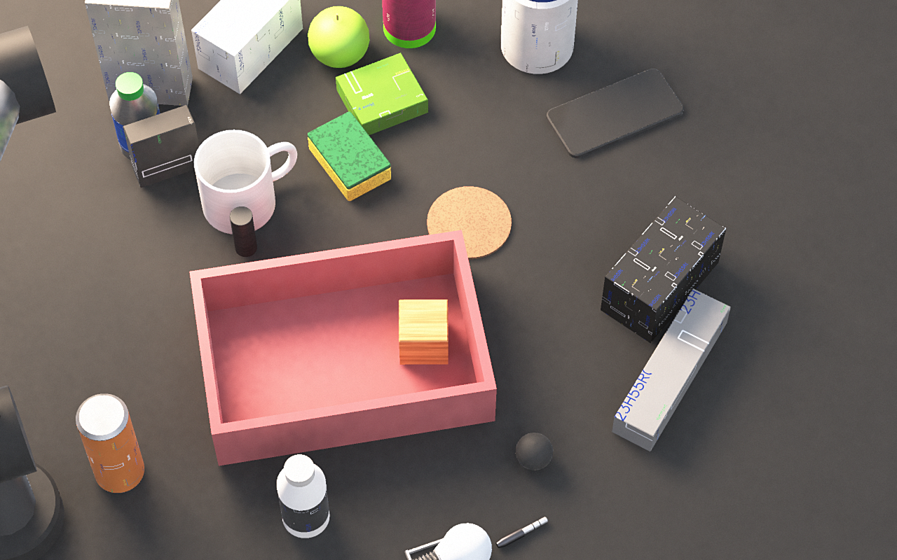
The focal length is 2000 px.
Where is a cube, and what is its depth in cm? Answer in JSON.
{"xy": [423, 332], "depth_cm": 215.1}
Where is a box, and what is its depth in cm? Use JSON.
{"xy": [662, 269], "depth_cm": 217.0}
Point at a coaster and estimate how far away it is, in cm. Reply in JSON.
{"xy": [472, 218], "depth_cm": 228.6}
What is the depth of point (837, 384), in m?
2.182
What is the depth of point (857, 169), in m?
2.327
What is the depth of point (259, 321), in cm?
221.8
